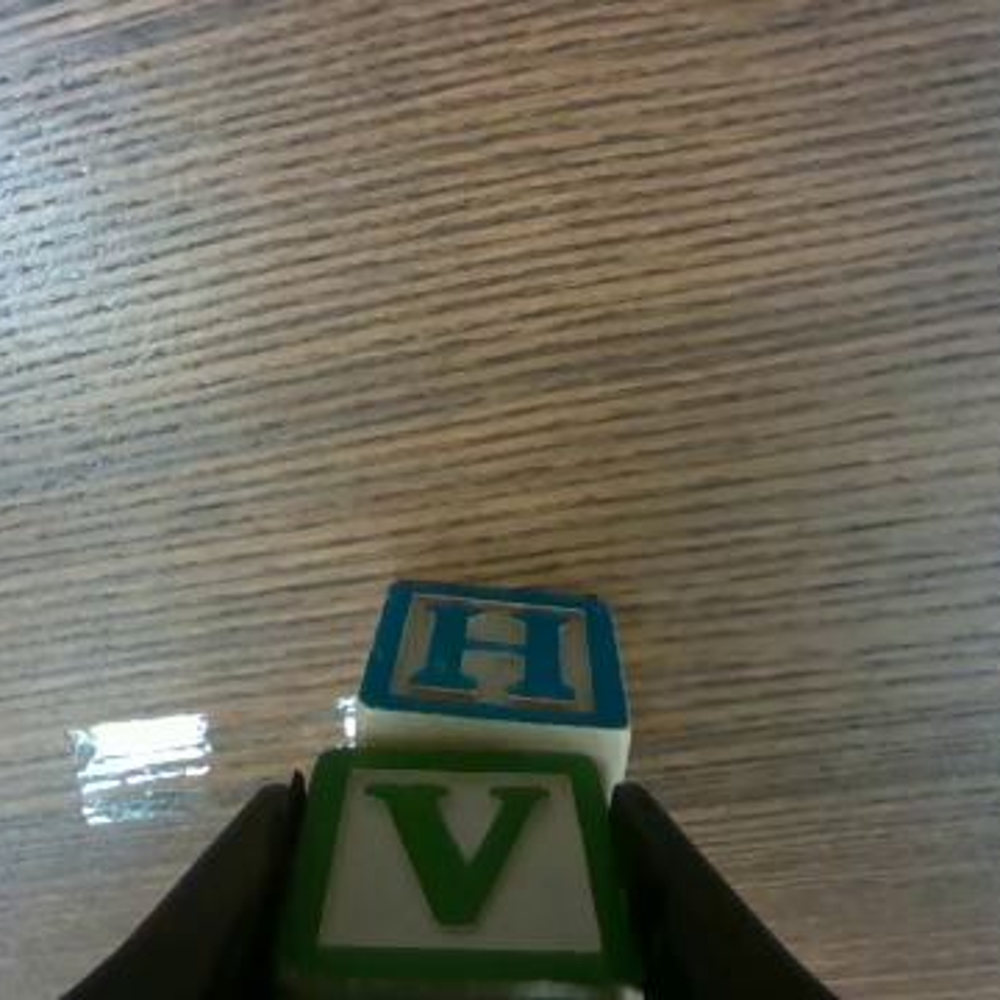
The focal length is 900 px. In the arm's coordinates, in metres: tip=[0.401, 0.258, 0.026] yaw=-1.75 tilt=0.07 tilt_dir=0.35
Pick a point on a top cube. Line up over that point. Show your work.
Top cube: pixel (493, 668)
Where the gripper would land: (453, 827)
Gap right in the image ≈ 0.003 m
Gap up in the image ≈ 0.010 m
Image right, in the arm's axes = (cos(yaw), sin(yaw)) = (cos(-1.75), sin(-1.75)) = (-0.178, -0.984)
Image up, in the arm's axes = (-sin(yaw), cos(yaw)) = (0.984, -0.178)
Move = gap right × image right + gap up × image up = 0.003 × (-0.178, -0.984) + 0.010 × (0.984, -0.178) = (0.009, -0.005) m
Target = tip + move = (0.401, 0.258) + (0.009, -0.005) = (0.410, 0.253) m
Length of the move = √(0.009² + (-0.005)²) = 0.010 m
Already lined up (within 0.02 m)? 0.010 < 0.02, so yes
